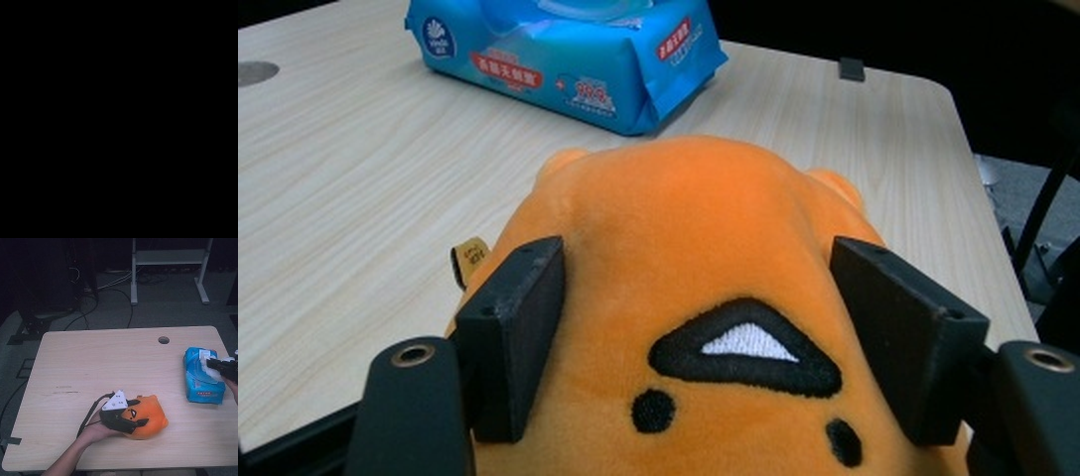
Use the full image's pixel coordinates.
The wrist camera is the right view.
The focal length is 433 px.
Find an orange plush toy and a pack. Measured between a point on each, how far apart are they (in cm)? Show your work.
Orange plush toy: at (695, 298), depth: about 8.3 cm
Pack: at (566, 48), depth: about 25.6 cm
Gap across the image: about 13.9 cm
Depth gap = 25.6 - 8.3 = 17.3 cm
Total distance = sqrt(gap across the image^2 + depth gap^2) = sqrt(13.9^2 + 17.3^2) = 22.2 cm
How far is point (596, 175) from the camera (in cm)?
10.3
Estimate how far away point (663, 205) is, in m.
0.091
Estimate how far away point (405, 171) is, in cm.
24.2
